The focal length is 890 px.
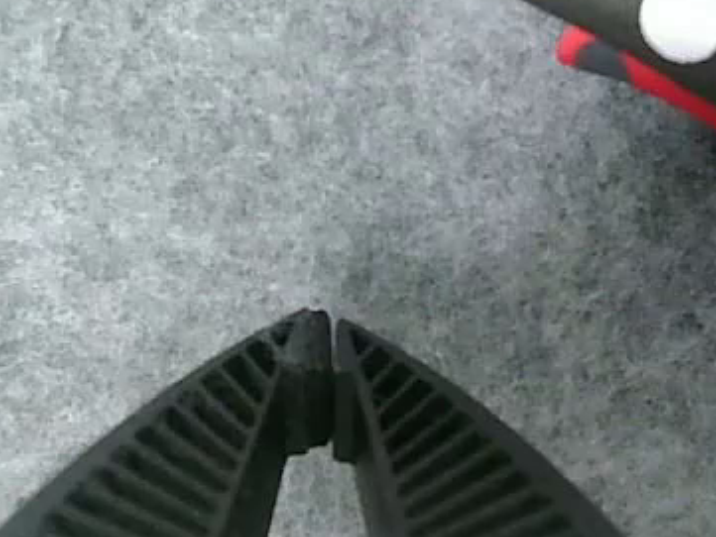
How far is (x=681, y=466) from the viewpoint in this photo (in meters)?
0.136

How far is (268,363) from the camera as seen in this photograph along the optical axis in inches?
4.86

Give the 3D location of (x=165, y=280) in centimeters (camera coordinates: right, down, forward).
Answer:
(-3.0, 0.2, 14.2)

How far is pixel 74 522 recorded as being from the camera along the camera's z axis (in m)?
0.091

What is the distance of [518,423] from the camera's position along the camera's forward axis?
0.138m

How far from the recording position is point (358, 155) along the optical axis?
0.140 meters

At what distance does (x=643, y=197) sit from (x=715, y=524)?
0.164ft

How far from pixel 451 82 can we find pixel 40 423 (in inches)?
3.26

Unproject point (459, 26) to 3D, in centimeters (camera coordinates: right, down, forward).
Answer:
(1.6, -3.9, 14.0)

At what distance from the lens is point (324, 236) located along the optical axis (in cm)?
14.1

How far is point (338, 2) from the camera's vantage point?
0.141m

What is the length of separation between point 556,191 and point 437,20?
33 mm

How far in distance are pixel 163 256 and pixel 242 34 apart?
3.8cm

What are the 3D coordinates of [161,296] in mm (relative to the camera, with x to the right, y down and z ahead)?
(-31, 4, 142)

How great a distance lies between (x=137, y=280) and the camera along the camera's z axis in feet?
0.467

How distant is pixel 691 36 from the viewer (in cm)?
8.8

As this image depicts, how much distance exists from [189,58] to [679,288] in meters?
0.085
